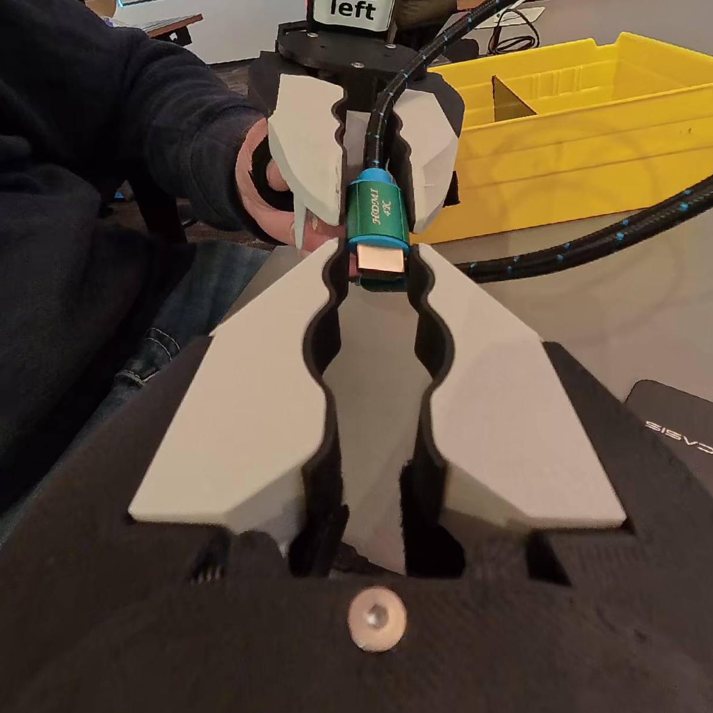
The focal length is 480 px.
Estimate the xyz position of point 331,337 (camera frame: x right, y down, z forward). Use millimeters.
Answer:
(-5, -6, 108)

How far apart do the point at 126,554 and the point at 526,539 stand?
0.167 feet

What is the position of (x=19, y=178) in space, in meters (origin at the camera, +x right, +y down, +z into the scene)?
(-0.232, -0.126, 0.323)

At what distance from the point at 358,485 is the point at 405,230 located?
157 millimetres

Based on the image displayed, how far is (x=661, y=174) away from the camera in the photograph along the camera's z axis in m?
0.361

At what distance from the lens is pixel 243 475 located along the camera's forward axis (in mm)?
72

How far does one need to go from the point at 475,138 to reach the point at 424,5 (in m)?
1.659

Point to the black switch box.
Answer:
(697, 455)

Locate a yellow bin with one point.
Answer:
(605, 143)

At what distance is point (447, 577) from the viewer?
21.9cm

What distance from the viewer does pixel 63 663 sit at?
5.2 centimetres

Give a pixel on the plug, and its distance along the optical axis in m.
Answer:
[374,210], 0.140 m

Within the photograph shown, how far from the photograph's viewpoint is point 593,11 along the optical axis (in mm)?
1076

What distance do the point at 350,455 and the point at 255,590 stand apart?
0.716ft

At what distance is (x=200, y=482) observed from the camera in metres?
0.071

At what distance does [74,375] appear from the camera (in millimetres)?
295

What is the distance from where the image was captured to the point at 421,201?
148mm
